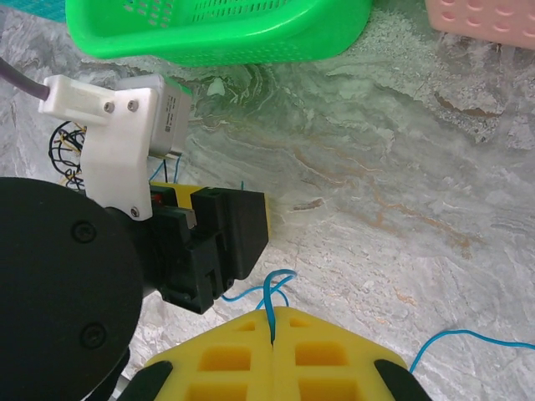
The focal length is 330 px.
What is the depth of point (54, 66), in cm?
46.6
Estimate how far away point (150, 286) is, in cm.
16.6
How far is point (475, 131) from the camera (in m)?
0.198
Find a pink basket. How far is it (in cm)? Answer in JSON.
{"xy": [502, 21], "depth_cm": 17.2}
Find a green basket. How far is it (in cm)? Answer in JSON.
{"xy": [186, 32], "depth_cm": 19.4}
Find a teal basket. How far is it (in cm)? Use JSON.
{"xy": [56, 14], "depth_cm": 42.8}
